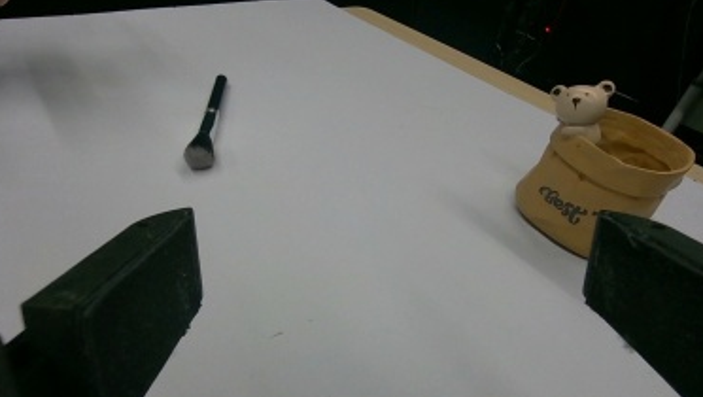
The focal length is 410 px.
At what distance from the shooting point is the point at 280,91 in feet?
1.372

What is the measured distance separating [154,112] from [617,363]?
0.385m

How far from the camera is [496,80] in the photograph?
548mm

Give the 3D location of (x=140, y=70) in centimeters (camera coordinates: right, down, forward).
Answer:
(-21.5, -13.0, 42.0)

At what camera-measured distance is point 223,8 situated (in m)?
0.599

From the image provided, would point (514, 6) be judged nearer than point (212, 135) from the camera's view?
No

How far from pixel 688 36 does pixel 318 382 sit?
189.0 cm

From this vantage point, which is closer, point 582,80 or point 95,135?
point 95,135

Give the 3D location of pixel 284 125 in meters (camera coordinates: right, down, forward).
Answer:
(-0.060, -0.065, 0.370)

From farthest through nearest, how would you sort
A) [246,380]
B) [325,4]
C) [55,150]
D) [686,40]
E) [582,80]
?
1. [582,80]
2. [686,40]
3. [325,4]
4. [55,150]
5. [246,380]

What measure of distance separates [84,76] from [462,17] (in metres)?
1.505

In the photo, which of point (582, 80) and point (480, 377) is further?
point (582, 80)

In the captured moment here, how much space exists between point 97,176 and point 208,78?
176mm

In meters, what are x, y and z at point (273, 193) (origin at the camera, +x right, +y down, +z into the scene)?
(-0.056, -0.003, 0.296)

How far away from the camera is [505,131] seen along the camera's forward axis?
0.405 metres

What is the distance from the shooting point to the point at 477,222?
296 mm

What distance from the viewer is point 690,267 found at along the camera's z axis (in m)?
0.067

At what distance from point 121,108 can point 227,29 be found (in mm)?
228

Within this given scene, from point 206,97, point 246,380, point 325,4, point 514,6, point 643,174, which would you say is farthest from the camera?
point 514,6

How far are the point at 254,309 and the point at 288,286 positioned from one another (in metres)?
0.023

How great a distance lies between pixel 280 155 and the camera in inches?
13.07

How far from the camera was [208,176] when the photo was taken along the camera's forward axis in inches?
11.93

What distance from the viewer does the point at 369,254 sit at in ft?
0.855
